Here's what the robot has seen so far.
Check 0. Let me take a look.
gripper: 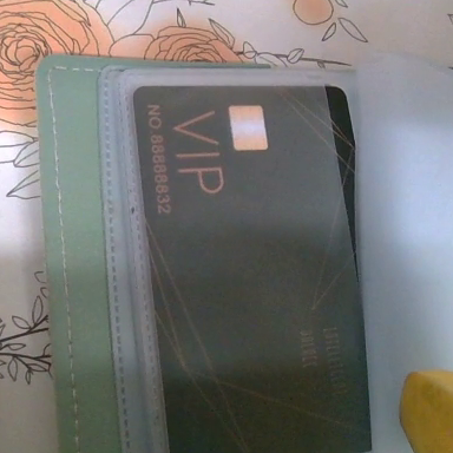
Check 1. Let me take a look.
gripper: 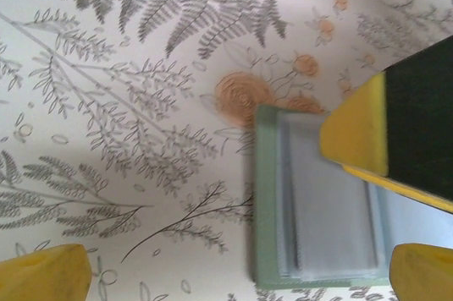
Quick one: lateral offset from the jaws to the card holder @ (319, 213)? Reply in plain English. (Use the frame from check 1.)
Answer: Roughly 4.0 cm to the right for the card holder @ (319, 213).
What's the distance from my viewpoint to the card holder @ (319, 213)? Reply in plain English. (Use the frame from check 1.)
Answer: It's roughly 19.0 cm from the lens.
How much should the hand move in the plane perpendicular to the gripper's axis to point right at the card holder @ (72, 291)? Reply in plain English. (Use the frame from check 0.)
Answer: About 2.8 cm to the left and 1.7 cm up.
